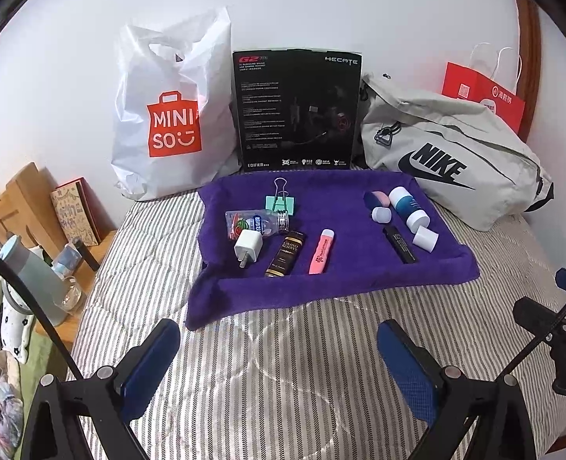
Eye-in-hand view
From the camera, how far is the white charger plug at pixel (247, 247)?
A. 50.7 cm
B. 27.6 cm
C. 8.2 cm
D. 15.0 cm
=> B.
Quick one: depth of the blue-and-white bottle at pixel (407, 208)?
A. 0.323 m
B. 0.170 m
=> A.
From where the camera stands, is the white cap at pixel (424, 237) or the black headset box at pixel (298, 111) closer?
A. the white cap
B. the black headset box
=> A.
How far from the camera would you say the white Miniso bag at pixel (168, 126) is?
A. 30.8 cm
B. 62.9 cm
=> A.
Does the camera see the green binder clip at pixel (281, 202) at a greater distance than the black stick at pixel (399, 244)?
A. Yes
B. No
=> A.
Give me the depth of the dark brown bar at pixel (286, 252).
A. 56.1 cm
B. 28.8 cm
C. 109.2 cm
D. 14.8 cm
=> B.
